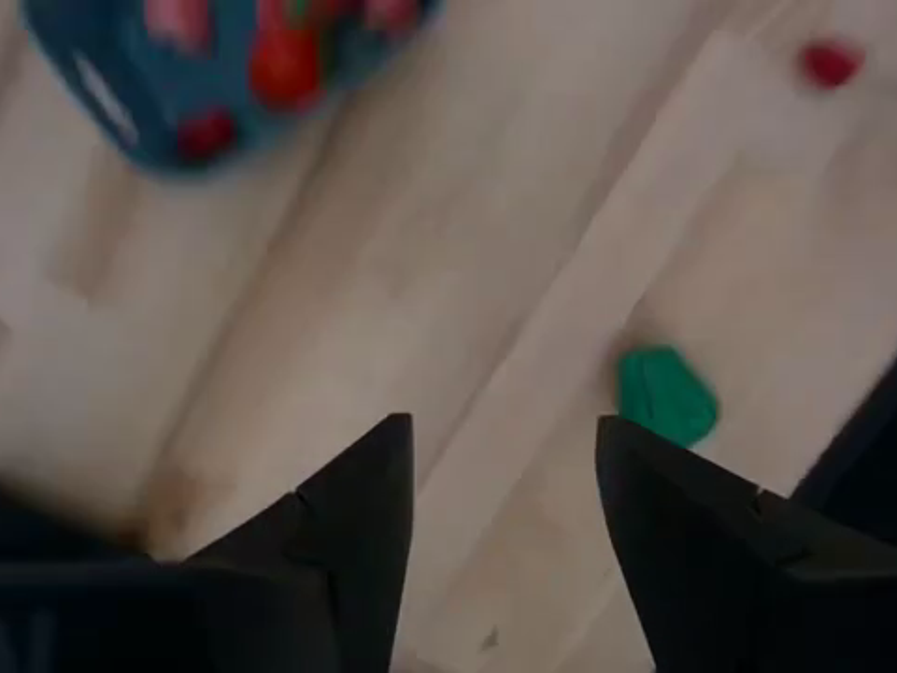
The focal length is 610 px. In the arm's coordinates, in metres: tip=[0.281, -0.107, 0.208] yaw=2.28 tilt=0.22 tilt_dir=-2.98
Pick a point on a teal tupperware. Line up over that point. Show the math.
Teal tupperware: pixel (103, 85)
Spot straight below the gripper: (426, 312)
Error right in the image ≈ -0.138 m
Error up in the image ≈ 0.104 m
Image right, in the arm's axes = (cos(yaw), sin(yaw)) = (cos(2.28), sin(2.28)) = (-0.651, 0.759)
Image up, in the arm's axes = (-sin(yaw), cos(yaw)) = (-0.759, -0.651)
Move = error right · image right + error up · image up = -0.138 · (-0.651, 0.759) + 0.104 · (-0.759, -0.651) = (0.011, -0.172) m
New position = tip + move = (0.281, -0.107) + (0.011, -0.172) = (0.292, -0.279) m
Distance to move = √(0.011² + (-0.172)²) = 0.172 m
Lined up to begin with (within 0.02 m)? 0.172 ≥ 0.02, so no
